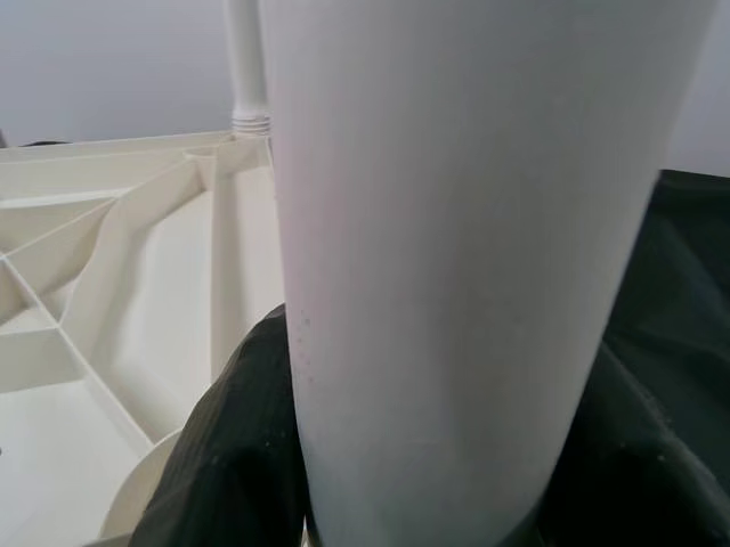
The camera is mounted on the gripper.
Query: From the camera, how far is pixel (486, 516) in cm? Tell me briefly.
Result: It's roughly 5.6 centimeters from the lens.
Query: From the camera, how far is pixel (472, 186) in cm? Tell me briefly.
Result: It's roughly 4.8 centimeters from the lens.
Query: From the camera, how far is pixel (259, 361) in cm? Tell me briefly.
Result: It's roughly 6.4 centimeters from the lens.
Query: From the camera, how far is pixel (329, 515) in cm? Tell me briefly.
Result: It's roughly 6.1 centimeters from the lens.
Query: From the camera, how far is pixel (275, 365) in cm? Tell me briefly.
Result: It's roughly 6.4 centimeters from the lens.
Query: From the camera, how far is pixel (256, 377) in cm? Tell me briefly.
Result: It's roughly 6.2 centimeters from the lens.
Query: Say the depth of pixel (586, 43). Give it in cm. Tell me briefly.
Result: It's about 4.1 centimeters away.
